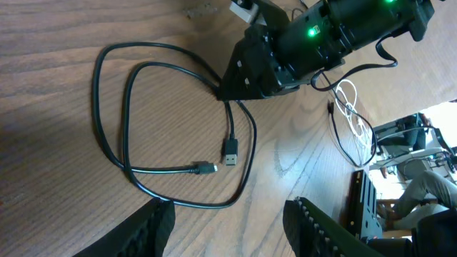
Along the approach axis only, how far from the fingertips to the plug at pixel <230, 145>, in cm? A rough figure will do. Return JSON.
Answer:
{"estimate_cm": 17}
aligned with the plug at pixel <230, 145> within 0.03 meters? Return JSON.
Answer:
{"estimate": false}
